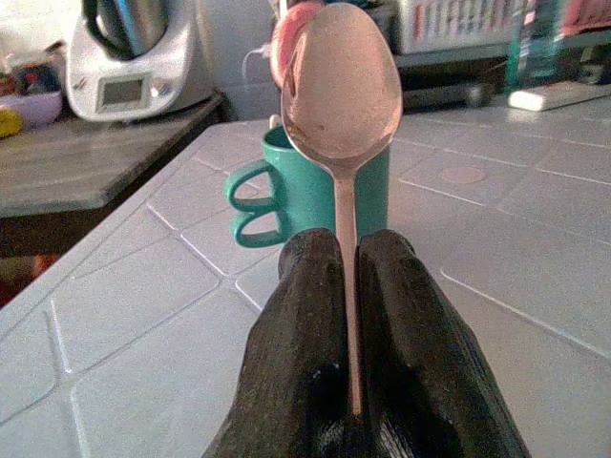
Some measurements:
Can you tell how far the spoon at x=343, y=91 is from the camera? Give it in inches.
5.3 in
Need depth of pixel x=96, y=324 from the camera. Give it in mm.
245 mm
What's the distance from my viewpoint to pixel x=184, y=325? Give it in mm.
233 mm
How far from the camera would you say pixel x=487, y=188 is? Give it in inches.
13.9 in
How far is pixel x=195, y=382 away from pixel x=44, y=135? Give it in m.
0.884 m
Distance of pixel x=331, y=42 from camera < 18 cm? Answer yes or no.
yes
